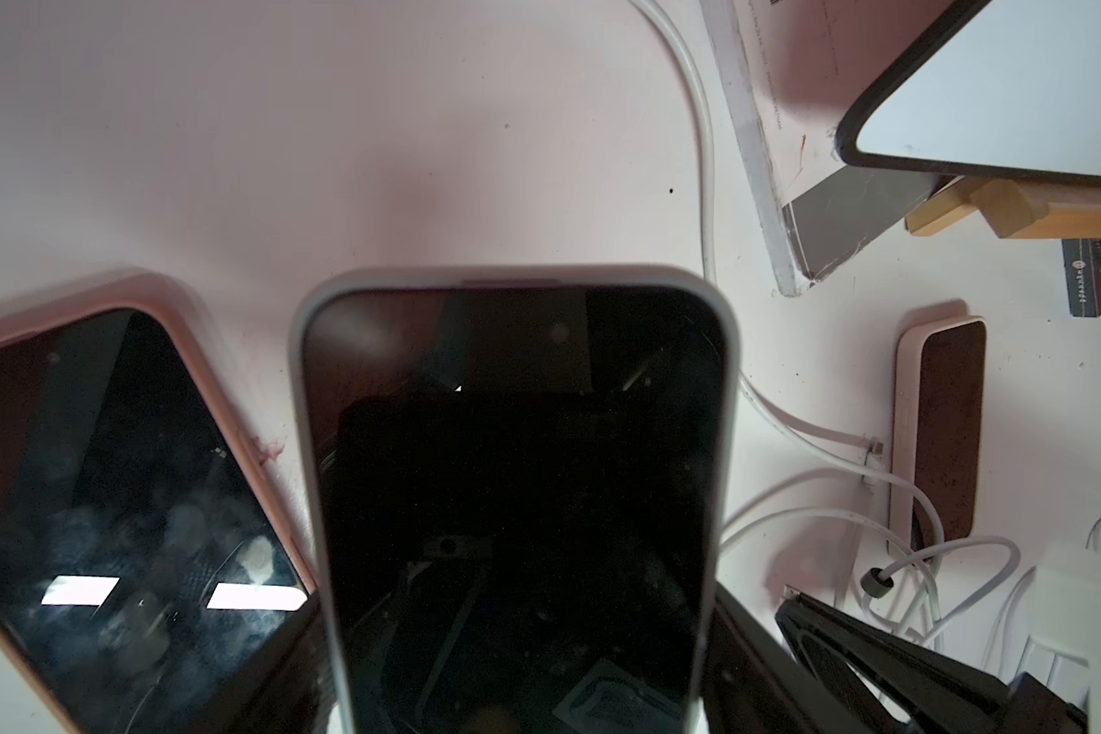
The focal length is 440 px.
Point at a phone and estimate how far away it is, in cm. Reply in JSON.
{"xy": [515, 409], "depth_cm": 7.0}
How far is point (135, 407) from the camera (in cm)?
12.9
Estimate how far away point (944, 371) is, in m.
0.274
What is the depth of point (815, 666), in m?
0.223
